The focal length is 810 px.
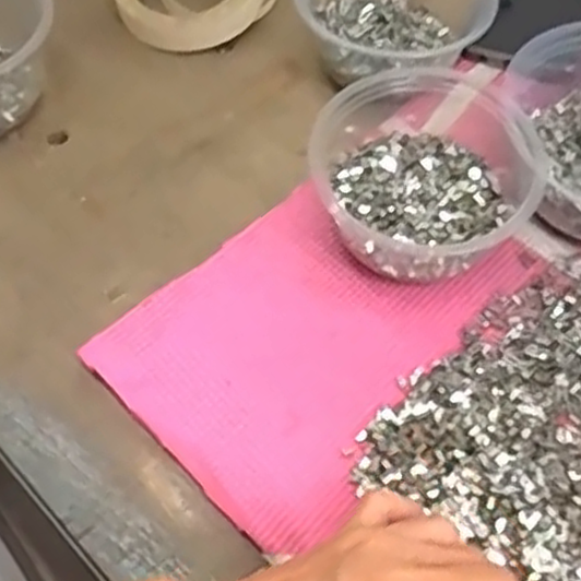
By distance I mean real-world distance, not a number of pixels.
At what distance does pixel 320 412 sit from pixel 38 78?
0.282m

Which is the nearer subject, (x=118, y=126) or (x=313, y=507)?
(x=313, y=507)

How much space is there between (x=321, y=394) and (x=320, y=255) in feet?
0.276

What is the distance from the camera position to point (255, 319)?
0.422m

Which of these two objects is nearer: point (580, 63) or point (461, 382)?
point (461, 382)

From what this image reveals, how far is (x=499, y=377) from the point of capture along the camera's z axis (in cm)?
40.2

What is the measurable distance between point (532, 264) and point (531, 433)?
0.345 ft

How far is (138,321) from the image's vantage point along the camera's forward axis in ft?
1.373

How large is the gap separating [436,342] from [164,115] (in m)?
0.226

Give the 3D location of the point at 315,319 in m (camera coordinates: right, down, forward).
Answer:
(0.013, 0.015, 0.428)

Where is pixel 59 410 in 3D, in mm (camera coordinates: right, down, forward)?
(-117, 61, 408)

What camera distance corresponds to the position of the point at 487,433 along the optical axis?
379 millimetres

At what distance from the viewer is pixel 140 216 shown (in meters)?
0.471

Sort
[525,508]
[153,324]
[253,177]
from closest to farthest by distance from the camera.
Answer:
[525,508] < [153,324] < [253,177]

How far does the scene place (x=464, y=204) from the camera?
435mm

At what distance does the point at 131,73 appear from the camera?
53.6cm

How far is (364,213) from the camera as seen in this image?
0.428 m

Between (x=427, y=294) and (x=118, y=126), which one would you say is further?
(x=118, y=126)

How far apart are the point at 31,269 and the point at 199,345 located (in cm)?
11.3

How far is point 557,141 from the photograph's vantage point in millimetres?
470

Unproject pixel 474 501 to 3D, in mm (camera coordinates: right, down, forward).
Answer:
(84, 97, 369)

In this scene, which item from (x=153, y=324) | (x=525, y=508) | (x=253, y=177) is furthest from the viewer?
(x=253, y=177)

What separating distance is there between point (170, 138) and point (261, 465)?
0.727 ft
